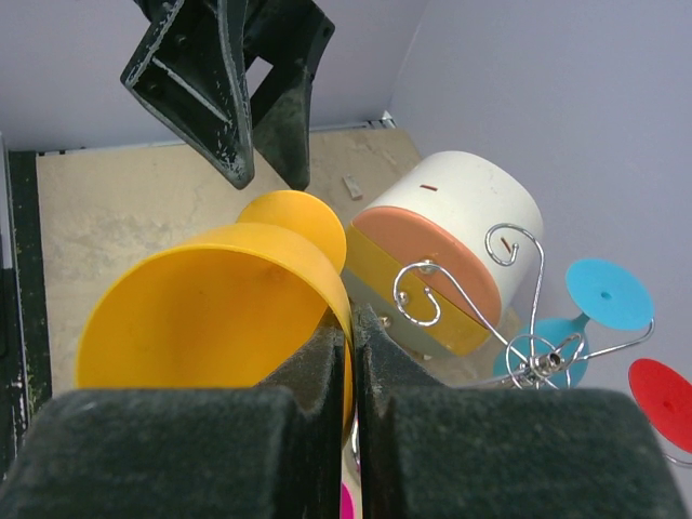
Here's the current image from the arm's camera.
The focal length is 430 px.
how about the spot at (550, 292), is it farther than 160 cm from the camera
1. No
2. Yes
1

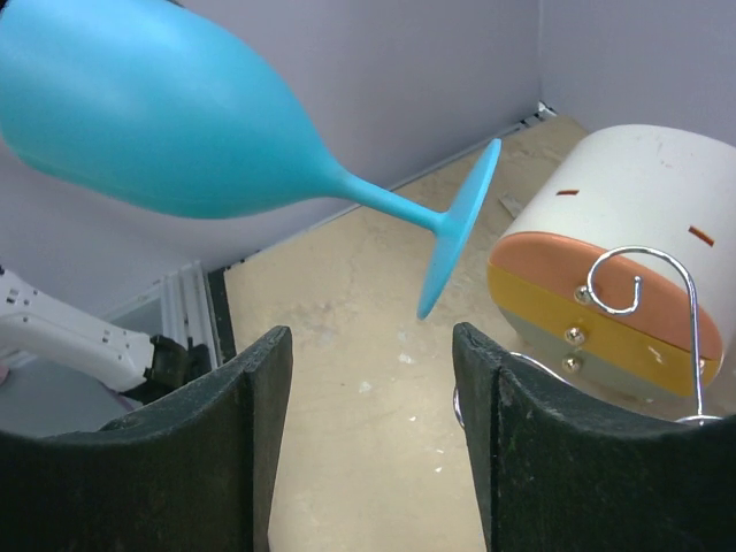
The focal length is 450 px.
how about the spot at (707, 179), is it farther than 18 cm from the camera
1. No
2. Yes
2

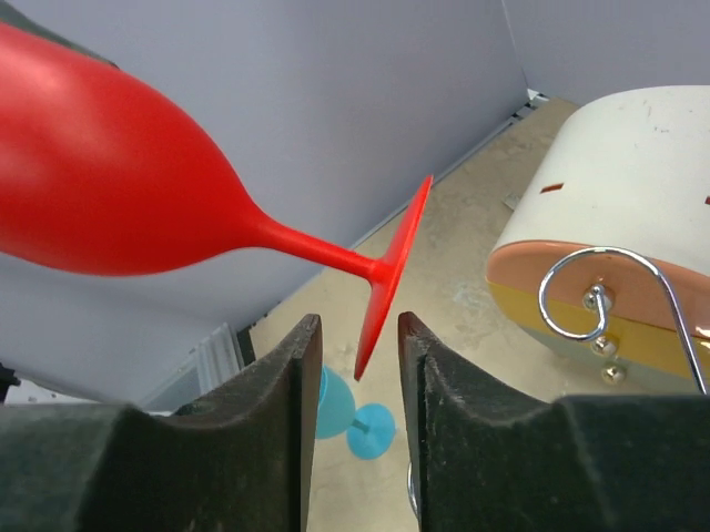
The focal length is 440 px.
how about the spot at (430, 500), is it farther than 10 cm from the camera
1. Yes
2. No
2

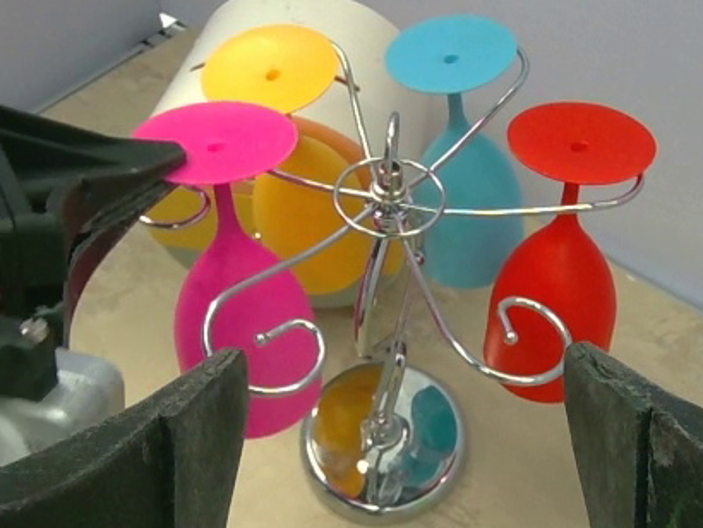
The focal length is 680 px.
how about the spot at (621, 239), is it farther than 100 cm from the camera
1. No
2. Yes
1

